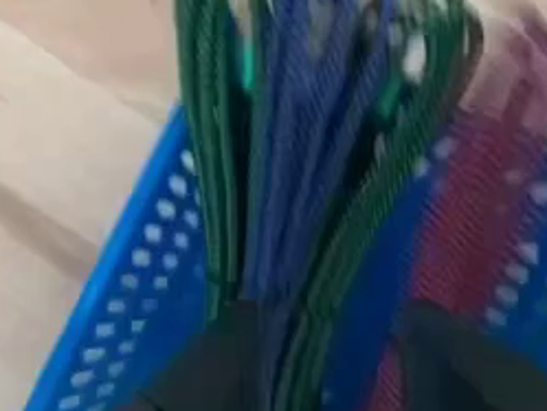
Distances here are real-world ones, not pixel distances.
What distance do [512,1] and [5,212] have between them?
0.175 metres

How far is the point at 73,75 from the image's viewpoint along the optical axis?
0.751 ft

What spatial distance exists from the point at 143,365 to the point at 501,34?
15.1 centimetres

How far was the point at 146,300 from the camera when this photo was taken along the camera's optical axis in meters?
0.194

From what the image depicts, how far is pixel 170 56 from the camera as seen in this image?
228mm

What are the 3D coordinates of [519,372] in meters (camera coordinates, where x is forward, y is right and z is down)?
(0.080, 0.028, 0.019)

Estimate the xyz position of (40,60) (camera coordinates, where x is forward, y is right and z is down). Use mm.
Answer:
(229, -75, -47)

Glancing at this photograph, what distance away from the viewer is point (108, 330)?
0.594ft

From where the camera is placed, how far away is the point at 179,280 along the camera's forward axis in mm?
209

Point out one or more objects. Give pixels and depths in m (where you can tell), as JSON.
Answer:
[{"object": "purple cable", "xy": [493, 203]}, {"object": "coiled green-and-blue USB cable", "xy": [317, 93]}, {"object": "blue basket", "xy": [119, 313], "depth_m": 0.183}, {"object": "coil", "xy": [306, 354]}]

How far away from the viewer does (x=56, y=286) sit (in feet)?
0.739

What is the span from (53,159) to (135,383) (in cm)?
7.5

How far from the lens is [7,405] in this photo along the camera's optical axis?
224mm

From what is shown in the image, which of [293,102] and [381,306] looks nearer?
[293,102]

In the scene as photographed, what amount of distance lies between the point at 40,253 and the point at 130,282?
0.059 meters

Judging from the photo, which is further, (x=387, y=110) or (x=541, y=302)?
(x=541, y=302)

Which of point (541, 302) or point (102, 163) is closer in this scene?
point (541, 302)

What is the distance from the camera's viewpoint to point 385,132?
15.9cm
